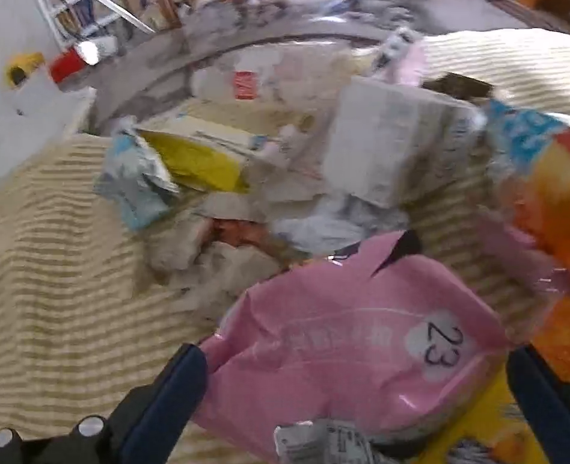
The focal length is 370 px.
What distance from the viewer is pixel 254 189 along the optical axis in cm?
22.6

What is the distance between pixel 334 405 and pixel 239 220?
10.3cm

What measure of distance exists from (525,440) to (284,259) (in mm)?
132

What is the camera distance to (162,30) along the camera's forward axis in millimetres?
578

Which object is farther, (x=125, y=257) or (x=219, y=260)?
(x=125, y=257)

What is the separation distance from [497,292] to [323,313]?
121mm

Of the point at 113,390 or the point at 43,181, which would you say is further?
the point at 43,181

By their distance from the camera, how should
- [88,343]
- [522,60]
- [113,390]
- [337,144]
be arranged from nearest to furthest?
[337,144], [113,390], [88,343], [522,60]

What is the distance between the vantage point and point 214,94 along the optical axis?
12.65 inches

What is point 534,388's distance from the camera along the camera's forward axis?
0.245 feet

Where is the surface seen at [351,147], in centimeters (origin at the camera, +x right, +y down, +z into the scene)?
(2.9, -3.7, 15.9)

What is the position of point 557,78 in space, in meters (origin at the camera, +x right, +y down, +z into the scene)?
(0.257, -0.156, 0.266)

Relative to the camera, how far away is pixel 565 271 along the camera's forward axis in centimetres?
12.4

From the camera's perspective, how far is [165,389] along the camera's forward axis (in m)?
0.088

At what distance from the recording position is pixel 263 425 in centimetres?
10.6

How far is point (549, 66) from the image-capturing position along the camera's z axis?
278mm

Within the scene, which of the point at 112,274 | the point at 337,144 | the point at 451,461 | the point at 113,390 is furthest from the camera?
the point at 112,274

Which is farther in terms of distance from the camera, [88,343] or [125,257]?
[125,257]

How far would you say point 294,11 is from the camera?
0.472 metres

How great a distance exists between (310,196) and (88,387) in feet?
0.639

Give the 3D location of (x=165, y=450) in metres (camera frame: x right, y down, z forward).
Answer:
(-0.034, 0.055, 0.081)

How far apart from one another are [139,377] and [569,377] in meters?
0.228

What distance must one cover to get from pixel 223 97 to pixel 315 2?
0.970 feet
